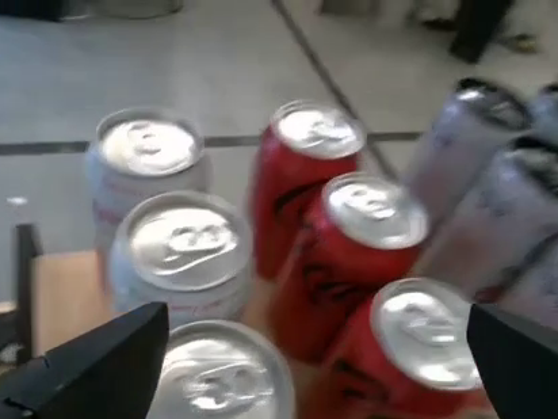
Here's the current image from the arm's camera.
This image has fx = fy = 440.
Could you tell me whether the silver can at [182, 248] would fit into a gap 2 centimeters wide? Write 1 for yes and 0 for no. 0
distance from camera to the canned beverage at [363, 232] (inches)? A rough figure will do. About 8 inches from the camera.
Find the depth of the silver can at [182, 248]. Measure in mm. That's 186 millimeters.
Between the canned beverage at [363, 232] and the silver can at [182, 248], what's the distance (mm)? Looks like 87 millimeters.
